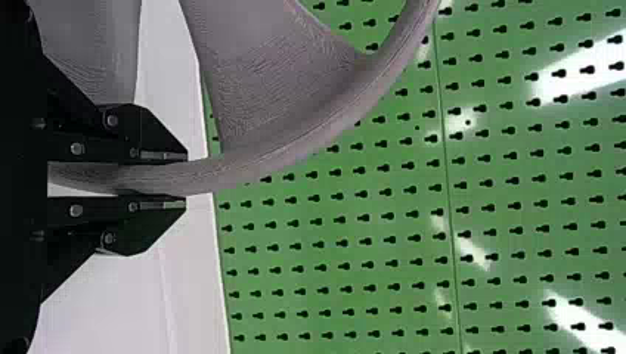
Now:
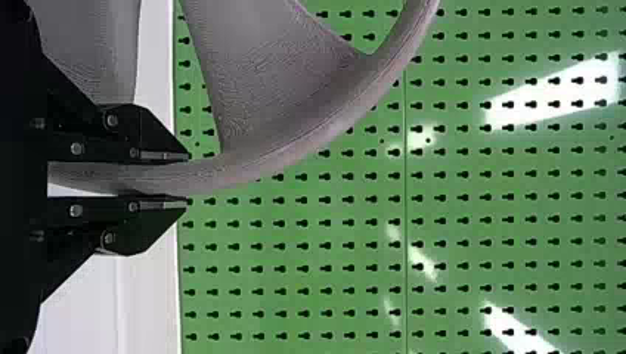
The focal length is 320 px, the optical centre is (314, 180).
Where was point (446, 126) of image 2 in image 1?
[487, 104]
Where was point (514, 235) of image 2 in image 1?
[577, 218]
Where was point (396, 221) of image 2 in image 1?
[439, 212]
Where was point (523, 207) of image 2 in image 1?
[585, 186]
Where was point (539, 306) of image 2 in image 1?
[614, 296]
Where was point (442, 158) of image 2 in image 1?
[485, 140]
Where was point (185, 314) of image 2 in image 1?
[231, 316]
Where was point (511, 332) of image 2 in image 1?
[581, 326]
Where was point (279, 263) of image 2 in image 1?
[320, 262]
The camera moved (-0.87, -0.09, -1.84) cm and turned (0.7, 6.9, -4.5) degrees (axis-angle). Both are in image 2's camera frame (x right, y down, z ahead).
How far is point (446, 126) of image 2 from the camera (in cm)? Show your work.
Match in image 1: (487, 104)
Lens distortion: small
Without the rotation = (487, 104) rotated by (-0.7, -6.9, 4.5) degrees = (445, 124)
Parallax in y = 124 - 126 = -2 px, too small to triangulate
Depth by eye ≈ 68.3 cm
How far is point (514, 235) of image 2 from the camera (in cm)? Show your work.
Match in image 1: (577, 218)
Lens distortion: small
Without the rotation = (577, 218) rotated by (-0.7, -6.9, 4.5) degrees = (515, 236)
Parallax in x = 515 - 514 = 1 px, too small to triangulate
Depth by eye ≈ 68.7 cm
